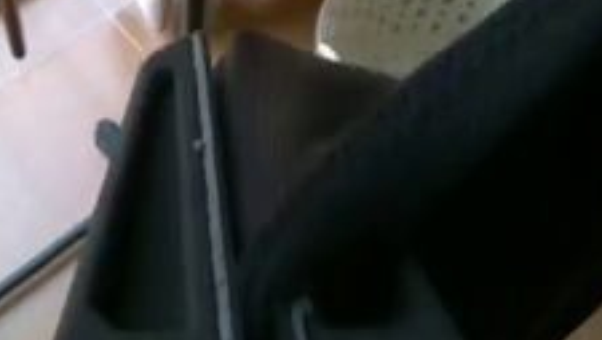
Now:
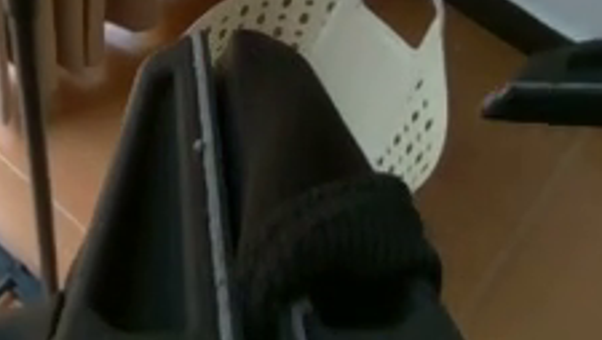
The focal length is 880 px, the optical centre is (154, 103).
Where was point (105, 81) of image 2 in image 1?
out of view
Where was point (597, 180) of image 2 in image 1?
out of view
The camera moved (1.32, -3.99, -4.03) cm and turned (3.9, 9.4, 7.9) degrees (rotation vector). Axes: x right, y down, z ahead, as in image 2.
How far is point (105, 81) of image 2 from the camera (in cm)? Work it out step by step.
Same point in image 1: out of view, so can't triangulate
Estimated depth ≈ 154.4 cm
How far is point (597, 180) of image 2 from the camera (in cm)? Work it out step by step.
Same point in image 1: out of view, so can't triangulate
Estimated depth ≈ 152.5 cm
